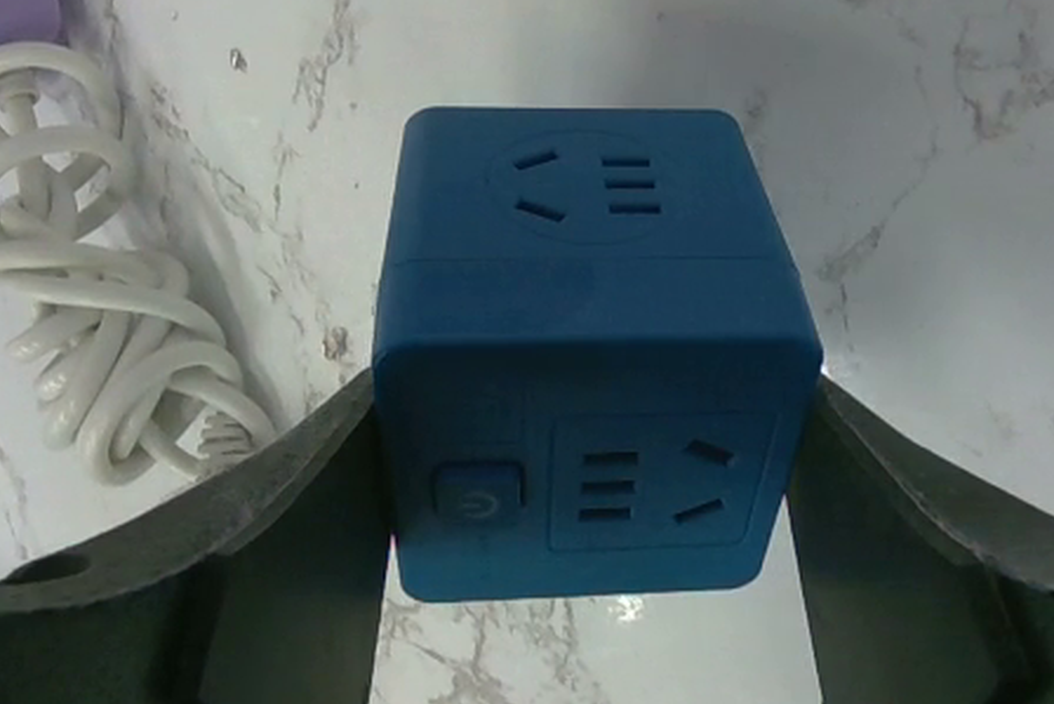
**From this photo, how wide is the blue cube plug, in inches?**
2.2 in.

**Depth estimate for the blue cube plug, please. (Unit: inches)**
4.6 in.

